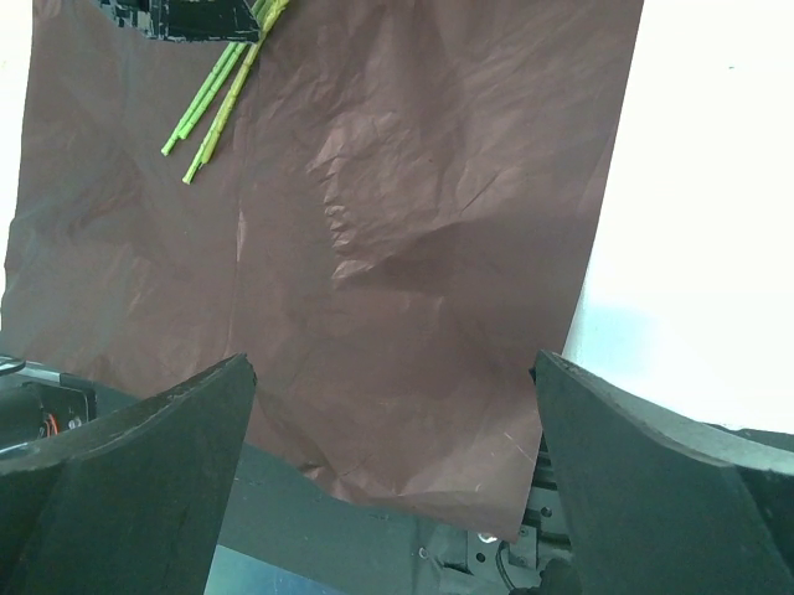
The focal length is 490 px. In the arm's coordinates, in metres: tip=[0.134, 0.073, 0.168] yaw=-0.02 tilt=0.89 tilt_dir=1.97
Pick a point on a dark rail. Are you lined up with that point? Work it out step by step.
Dark rail: pixel (372, 532)
Where the gripper would land if lowered straight down: (506, 316)
Offset right in the image ≈ -0.100 m
Offset up in the image ≈ -0.165 m
Image right, in the arm's axes = (cos(yaw), sin(yaw)) = (cos(-0.02), sin(-0.02)) = (1.000, -0.020)
Image up, in the arm's axes = (-sin(yaw), cos(yaw)) = (0.020, 1.000)
Move = offset right · image right + offset up · image up = -0.100 · (1.000, -0.020) + (-0.165) · (0.020, 1.000) = (-0.103, -0.163) m
New position = tip + move = (0.134, 0.073) + (-0.103, -0.163) = (0.031, -0.090) m
Length of the move = √((-0.103)² + (-0.163)²) = 0.193 m
Lined up (within 0.02 m)? 0.193 ≥ 0.02, so no
